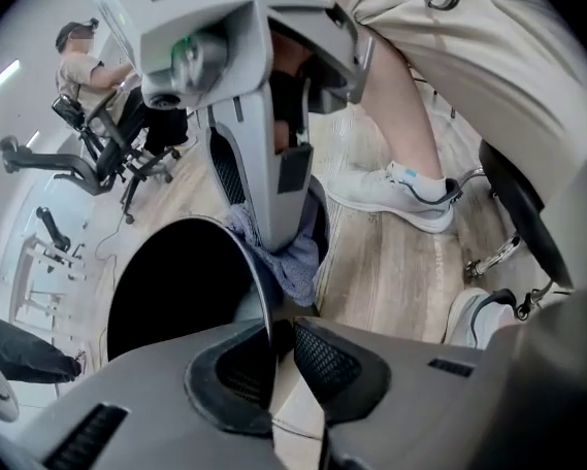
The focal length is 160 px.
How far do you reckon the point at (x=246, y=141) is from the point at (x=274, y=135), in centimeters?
about 1.4 centimeters
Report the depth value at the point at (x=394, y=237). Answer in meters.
about 0.321 meters
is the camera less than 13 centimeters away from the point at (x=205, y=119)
yes
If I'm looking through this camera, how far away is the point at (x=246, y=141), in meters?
about 0.065 meters
